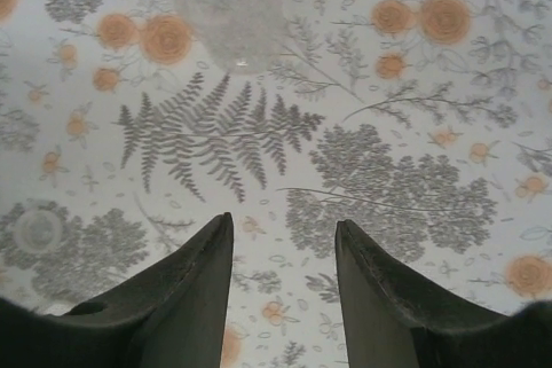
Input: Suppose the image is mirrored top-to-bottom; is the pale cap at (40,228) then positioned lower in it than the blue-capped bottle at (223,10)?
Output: no
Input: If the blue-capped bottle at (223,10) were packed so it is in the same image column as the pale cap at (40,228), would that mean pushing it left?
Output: yes
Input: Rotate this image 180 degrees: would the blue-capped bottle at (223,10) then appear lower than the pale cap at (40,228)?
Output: yes
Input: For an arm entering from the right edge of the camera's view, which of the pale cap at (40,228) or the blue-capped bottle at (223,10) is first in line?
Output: the blue-capped bottle
